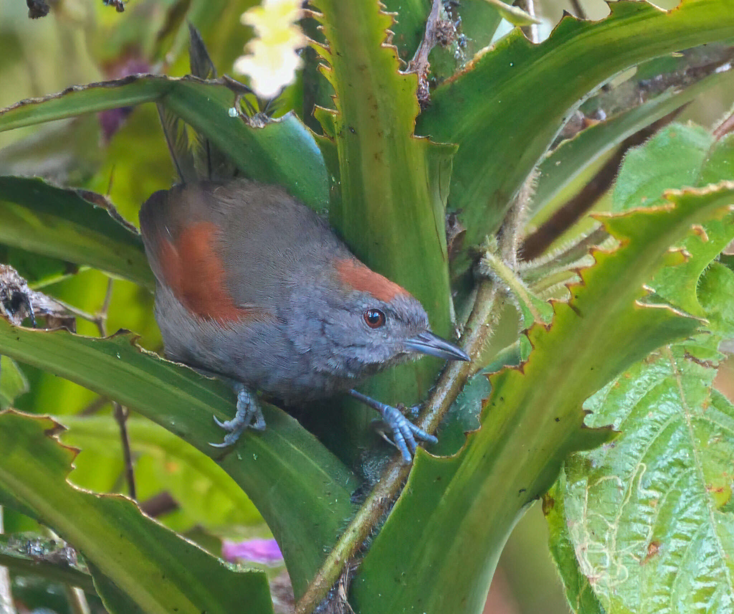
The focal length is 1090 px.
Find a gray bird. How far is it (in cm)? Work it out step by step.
Pixel: (276, 302)
Opposite edges: (142, 214), (434, 439)
Span in pixels = sqrt((434 - 142)**2 + (439 - 214)**2) = 369 px
Actual span ~ 8.0 cm
Depth = focal length * actual span / span in pixels = 1090 * 8.0 / 369 = 23.6 cm
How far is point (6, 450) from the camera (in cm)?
18.4
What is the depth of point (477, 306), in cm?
20.5
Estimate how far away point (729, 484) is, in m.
0.178
